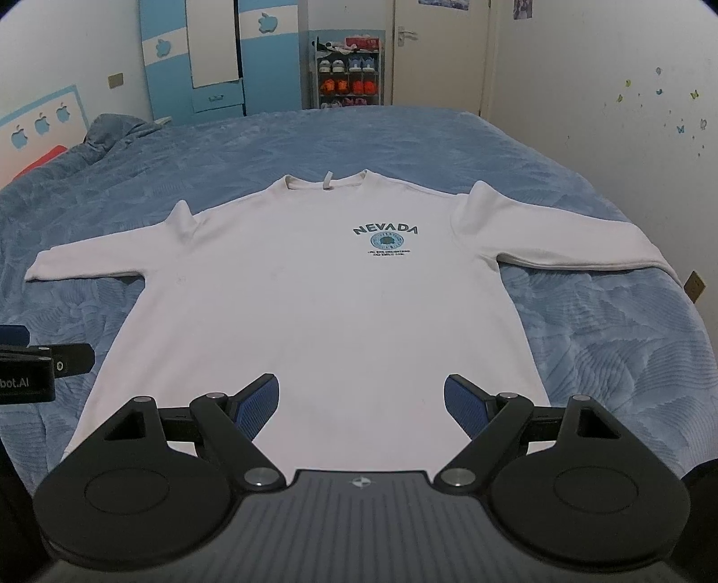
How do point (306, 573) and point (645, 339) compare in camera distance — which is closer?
point (306, 573)

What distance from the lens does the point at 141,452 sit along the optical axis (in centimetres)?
5.7

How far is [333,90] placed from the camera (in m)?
2.074

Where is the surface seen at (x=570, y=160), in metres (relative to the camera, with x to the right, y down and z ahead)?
(1.127, -0.787, 1.475)

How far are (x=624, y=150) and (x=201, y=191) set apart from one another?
5.387ft

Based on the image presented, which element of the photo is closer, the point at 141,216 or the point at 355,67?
the point at 141,216

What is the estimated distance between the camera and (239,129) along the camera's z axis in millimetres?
1001

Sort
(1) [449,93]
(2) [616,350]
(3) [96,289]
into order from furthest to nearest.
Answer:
(1) [449,93] > (3) [96,289] > (2) [616,350]

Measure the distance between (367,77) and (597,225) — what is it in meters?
2.206

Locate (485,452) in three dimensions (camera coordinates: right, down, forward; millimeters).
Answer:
(27, 32, 66)

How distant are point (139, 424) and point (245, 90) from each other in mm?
2258

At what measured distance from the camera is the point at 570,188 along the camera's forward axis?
1.833ft

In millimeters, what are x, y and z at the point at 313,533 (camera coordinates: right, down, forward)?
(-8, 36, 45)

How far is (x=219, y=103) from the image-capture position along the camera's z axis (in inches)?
69.25

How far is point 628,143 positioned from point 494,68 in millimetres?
1456

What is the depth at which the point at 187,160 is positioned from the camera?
32.02 inches

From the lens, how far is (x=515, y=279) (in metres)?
0.369

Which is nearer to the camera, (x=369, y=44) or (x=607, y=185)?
(x=607, y=185)

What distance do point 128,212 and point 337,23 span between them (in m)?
2.190

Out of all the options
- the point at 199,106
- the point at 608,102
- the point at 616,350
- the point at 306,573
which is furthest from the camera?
the point at 199,106

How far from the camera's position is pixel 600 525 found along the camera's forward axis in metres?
0.038

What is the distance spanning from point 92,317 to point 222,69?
2.008 m

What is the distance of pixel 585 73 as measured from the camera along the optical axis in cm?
115.1
